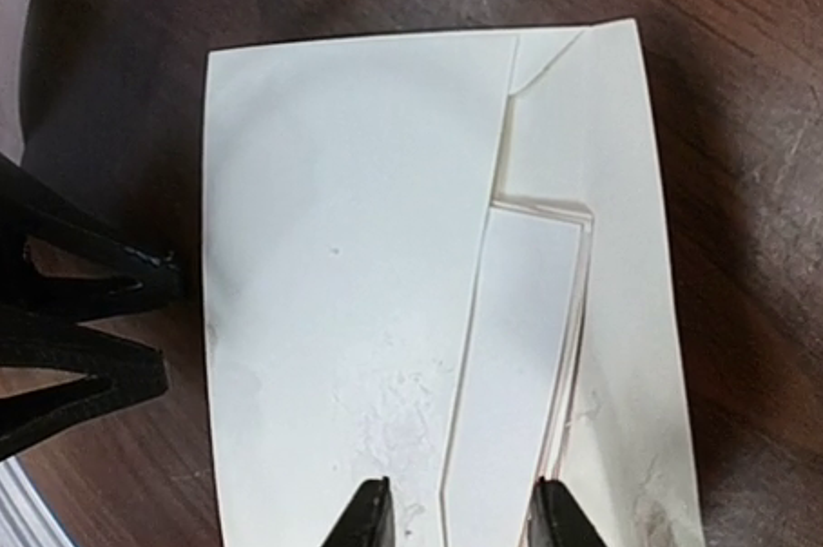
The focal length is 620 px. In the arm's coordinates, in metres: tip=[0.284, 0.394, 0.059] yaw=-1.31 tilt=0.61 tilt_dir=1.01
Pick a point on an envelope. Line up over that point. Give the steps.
Envelope: pixel (439, 317)
Where the gripper would land: (538, 429)
Offset right in the picture ≈ -0.024 m
Offset up in the picture ≈ 0.025 m
Picture right, in the arm's axes = (cos(yaw), sin(yaw)) = (cos(-1.31), sin(-1.31)) = (0.258, -0.966)
Picture up, in the arm's axes = (-sin(yaw), cos(yaw)) = (0.966, 0.258)
Move = offset right × picture right + offset up × picture up = -0.024 × (0.258, -0.966) + 0.025 × (0.966, 0.258) = (0.018, 0.030) m
Target = tip + move = (0.284, 0.394) + (0.018, 0.030) = (0.302, 0.424) m
Distance to move = √(0.018² + 0.030²) = 0.035 m
Lined up to begin with (within 0.02 m)? 0.035 ≥ 0.02, so no
